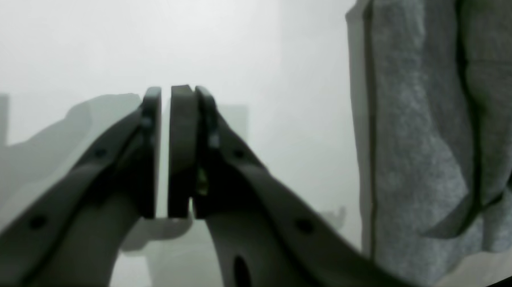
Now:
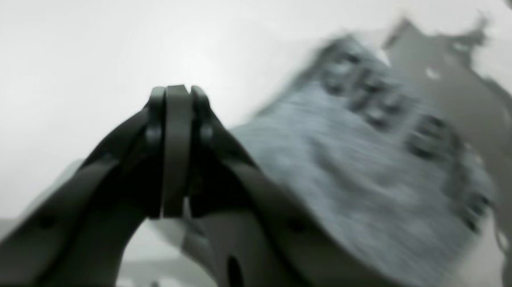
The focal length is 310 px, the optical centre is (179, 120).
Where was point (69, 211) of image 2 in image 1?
on the gripper
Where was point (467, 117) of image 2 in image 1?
out of view
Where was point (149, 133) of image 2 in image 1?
on the gripper
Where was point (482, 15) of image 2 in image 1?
out of view
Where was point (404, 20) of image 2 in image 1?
out of view
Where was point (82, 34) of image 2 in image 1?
out of view
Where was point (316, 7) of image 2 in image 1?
out of view
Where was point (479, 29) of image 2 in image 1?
out of view
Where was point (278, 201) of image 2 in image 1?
on the gripper
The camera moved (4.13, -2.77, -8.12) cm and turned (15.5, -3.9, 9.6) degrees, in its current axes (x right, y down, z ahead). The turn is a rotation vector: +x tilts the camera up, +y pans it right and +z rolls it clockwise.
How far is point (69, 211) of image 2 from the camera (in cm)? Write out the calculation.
Match in image 1: it moves with the camera, so can't triangulate
Estimated depth ≈ 6.6 cm
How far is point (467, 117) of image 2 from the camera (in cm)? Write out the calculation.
Match in image 1: out of view, so can't triangulate
Estimated depth ≈ 26.4 cm
